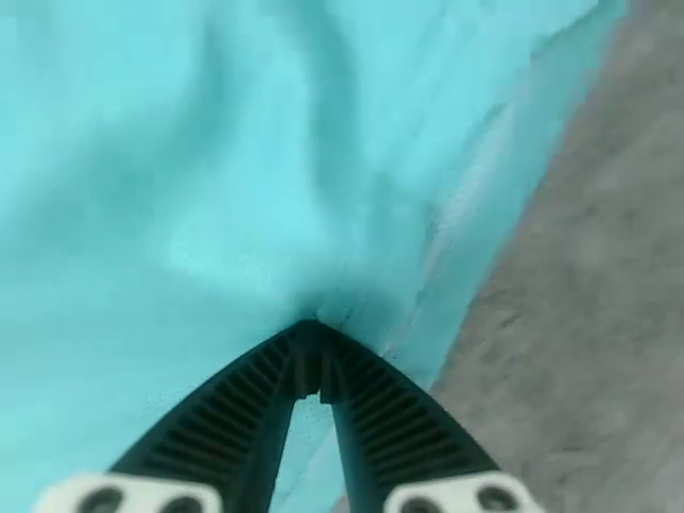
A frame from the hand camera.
Is the spot at (x=155, y=461) more remote from the camera than the spot at (x=17, y=306)?
a: No
b: Yes
a: No
Not the pixel distance, the real one: how far is the spot at (x=663, y=309) from the spot at (x=17, y=306)?
a: 6.2 inches
b: 21.9 inches
c: 41.3 inches
d: 11.7 inches
a: 6.2 inches
What's the as-the-crow-flies distance from the spot at (x=447, y=329) to the spot at (x=275, y=313)?
a: 1.7 inches
b: 3.2 inches
c: 6.1 inches
a: 1.7 inches
How far does the spot at (x=275, y=313) lie from the point of view of this shot?
a: 7.6 inches
b: 4.8 inches
c: 3.0 inches
d: 1.9 inches
b: 4.8 inches
The spot at (x=180, y=331) and the spot at (x=155, y=461): distance?
a: 1.7 inches
b: 0.8 inches
a: 1.7 inches
Find the depth of the spot at (x=180, y=331).
a: 1.3 inches
b: 2.5 inches
c: 0.7 inches
d: 4.7 inches
d: 4.7 inches
The spot at (x=630, y=316) is less than 2 inches from camera, true?
a: No
b: Yes
a: No
